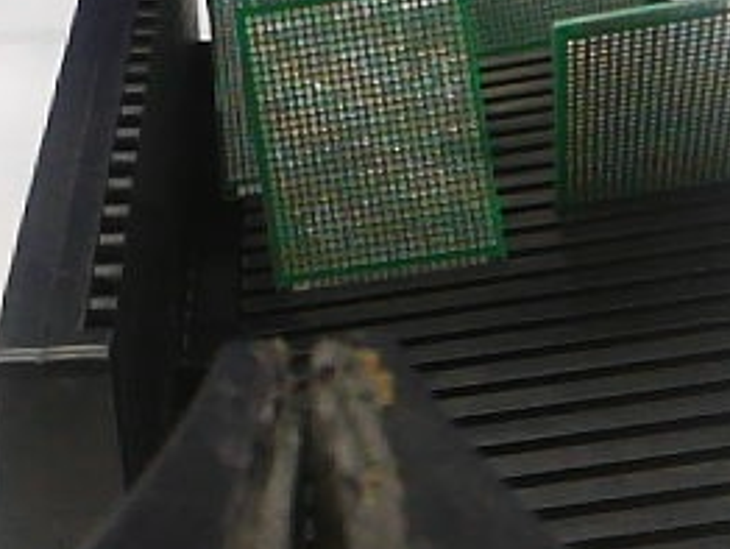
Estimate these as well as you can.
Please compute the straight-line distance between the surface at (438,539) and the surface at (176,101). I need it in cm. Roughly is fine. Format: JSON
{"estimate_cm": 26}
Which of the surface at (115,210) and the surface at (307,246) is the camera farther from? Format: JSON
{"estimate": "surface at (307,246)"}
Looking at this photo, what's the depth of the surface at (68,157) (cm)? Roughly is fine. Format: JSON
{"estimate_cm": 27}
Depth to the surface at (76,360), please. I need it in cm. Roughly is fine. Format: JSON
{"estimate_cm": 22}
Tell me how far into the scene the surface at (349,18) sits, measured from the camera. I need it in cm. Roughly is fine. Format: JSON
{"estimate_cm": 34}
